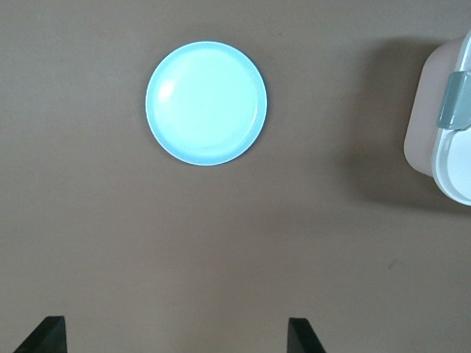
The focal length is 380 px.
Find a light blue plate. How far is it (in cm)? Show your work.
Position in the image: (207, 90)
Opposite edges: (206, 42), (206, 165)
Apparent span = 165 − 42 = 123 px
Real span ≈ 18.5 cm
Depth = focal length × real span / apparent span = 380 × 18.5 / 123 = 57.2 cm
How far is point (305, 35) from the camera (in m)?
0.564
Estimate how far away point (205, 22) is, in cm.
56.5
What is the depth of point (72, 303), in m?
0.680
